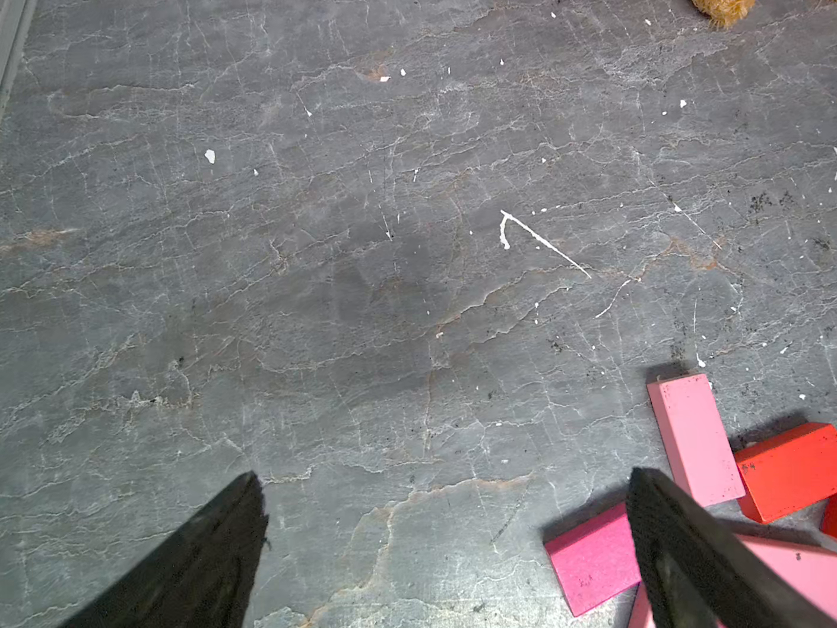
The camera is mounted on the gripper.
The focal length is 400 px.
**gripper has to go left to reach the red block located at <796, 467>? True or false?**
False.

**Does the TCP fall short of the red block located at <796, 467> after 40 millimetres along its heading? True or false?**
True.

